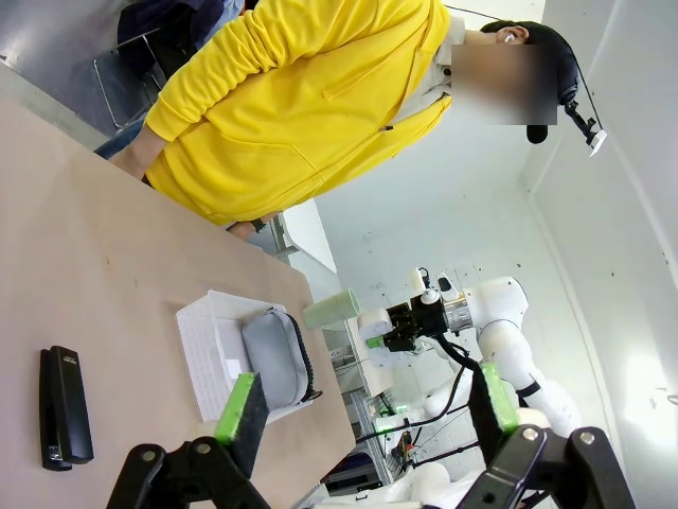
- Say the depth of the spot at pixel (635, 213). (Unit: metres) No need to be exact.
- The spot at pixel (635, 213) sits about 1.81 m away.
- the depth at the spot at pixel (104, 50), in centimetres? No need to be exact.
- It's about 171 cm away.
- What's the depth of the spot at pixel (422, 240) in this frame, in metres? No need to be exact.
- It's about 3.09 m away.
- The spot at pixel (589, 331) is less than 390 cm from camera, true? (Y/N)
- Y
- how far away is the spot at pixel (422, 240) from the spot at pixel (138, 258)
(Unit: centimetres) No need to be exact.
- Around 276 cm.
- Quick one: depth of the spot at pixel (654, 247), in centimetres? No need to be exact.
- The spot at pixel (654, 247) sits about 170 cm away.
